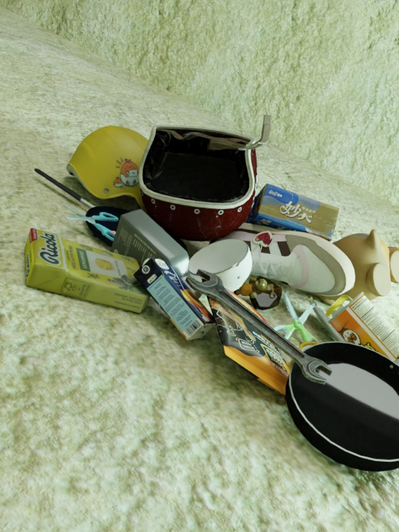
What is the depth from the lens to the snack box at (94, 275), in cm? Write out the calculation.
Opposite edges: (24, 263), (149, 297)
Physical span across the view ~ 19.1 cm
Span in pixels = sqrt((149 - 24)**2 + (297 - 263)**2) = 130 px
Focal length ~ 680 px
Distance from the camera = focal length * physical span / span in pixels = 680 * 19.1 / 130 = 99.9 cm
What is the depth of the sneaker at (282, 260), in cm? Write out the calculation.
Opposite edges: (225, 238), (355, 275)
Physical span across the view ~ 25.2 cm
Span in pixels = sqrt((355 - 225)**2 + (275 - 238)**2) = 135 px
Distance from the camera = focal length * physical span / span in pixels = 680 * 25.2 / 135 = 126.9 cm
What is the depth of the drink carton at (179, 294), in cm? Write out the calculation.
Opposite edges: (144, 261), (205, 334)
Physical span across the view ~ 13.9 cm
Span in pixels = sqrt((205 - 144)**2 + (334 - 261)**2) = 95 px
Distance from the camera = focal length * physical span / span in pixels = 680 * 13.9 / 95 = 99.5 cm
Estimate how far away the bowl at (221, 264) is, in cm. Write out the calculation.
Opposite edges: (188, 264), (252, 264)
Physical span across the view ~ 11.2 cm
Span in pixels = 252 - 188 = 64 px
Distance from the camera = focal length * physical span / span in pixels = 680 * 11.2 / 64 = 119.0 cm
